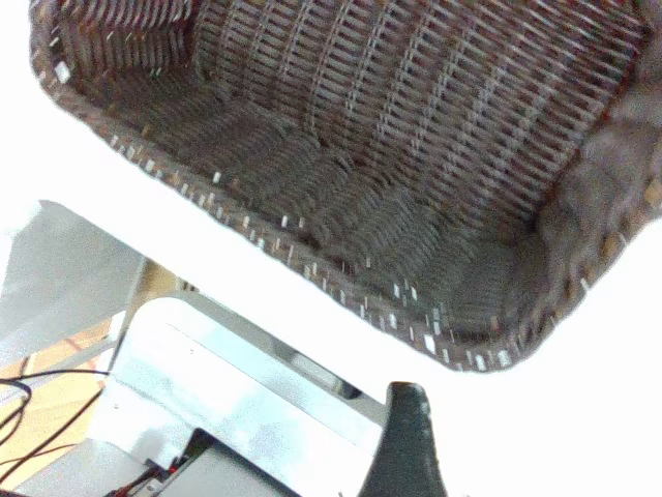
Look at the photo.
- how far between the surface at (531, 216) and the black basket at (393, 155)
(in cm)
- about 9.5 centimetres
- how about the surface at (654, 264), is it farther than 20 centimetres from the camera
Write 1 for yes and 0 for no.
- 1
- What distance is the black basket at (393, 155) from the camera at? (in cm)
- about 41.3 centimetres
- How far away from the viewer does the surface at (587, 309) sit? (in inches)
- about 15.8 inches
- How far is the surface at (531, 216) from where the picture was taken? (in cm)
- about 38.9 centimetres
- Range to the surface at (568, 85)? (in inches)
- about 14.4 inches
